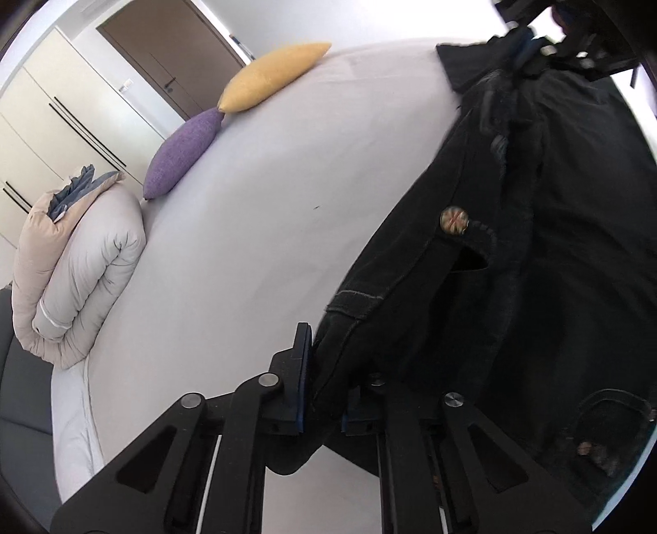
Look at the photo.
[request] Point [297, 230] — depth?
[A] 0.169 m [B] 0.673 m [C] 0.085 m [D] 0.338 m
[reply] D
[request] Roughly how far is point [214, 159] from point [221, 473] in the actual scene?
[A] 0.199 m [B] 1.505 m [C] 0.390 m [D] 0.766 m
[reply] D
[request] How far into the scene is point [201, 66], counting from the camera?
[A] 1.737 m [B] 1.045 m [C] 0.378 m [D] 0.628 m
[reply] A
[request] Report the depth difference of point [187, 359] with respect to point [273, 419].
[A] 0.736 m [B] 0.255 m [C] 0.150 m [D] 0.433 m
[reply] B
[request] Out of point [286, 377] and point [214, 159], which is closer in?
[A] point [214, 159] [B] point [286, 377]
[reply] B
